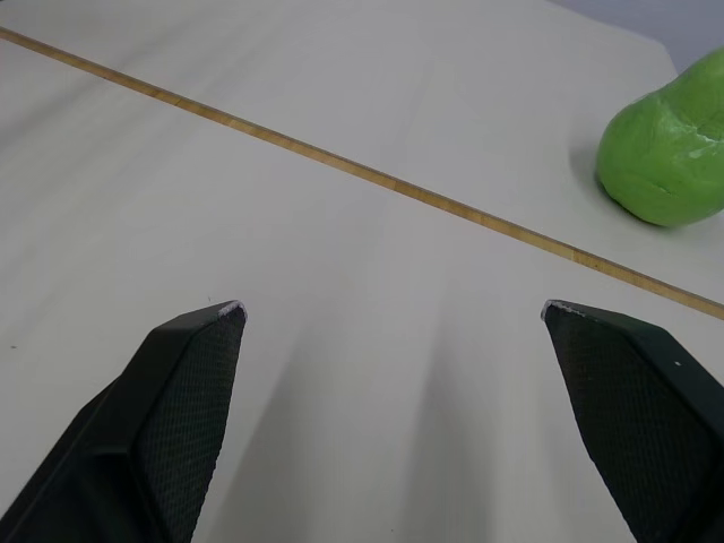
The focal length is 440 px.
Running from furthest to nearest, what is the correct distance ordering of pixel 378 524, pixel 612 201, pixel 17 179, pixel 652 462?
1. pixel 612 201
2. pixel 17 179
3. pixel 378 524
4. pixel 652 462

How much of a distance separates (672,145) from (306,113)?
0.582ft

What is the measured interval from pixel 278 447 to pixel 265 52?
0.232 m

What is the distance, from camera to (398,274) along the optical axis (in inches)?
6.94

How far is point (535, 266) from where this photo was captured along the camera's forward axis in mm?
198

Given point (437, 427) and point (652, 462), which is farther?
point (437, 427)

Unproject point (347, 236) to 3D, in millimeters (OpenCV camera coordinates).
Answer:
(-7, -15, 183)

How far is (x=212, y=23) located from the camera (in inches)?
10.80

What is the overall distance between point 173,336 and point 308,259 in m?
0.099

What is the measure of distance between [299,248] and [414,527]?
10.3cm

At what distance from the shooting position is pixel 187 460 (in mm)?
69

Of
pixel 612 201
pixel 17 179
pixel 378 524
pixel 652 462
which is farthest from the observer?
pixel 612 201

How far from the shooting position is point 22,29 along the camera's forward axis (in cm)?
22.5

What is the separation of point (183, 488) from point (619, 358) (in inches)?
2.89

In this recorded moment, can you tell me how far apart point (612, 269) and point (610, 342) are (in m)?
0.151

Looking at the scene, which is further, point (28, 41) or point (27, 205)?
point (28, 41)

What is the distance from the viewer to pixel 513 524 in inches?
4.97

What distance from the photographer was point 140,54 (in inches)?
9.33

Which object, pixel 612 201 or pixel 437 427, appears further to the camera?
pixel 612 201

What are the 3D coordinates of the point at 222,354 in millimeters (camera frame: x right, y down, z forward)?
(-27, 16, 85)

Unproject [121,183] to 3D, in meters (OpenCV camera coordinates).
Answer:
(-0.097, -0.035, 0.175)

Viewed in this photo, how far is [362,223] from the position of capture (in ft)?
0.624

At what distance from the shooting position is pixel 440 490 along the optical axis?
0.420 feet
